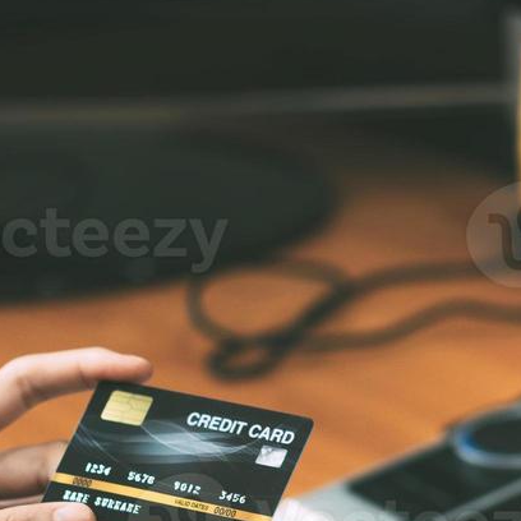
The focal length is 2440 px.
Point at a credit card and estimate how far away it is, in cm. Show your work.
Pixel: (181, 465)
Edge pixels: (64, 457), (291, 473)
Apparent span = √((291 − 64)² + (473 − 457)²) = 228 px
Actual span ≈ 8.0 cm
Depth = focal length × actual span / apparent span = 2440 × 8.0 / 228 = 85.6 cm
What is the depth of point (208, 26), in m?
1.191
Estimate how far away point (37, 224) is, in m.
1.217
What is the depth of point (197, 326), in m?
1.150
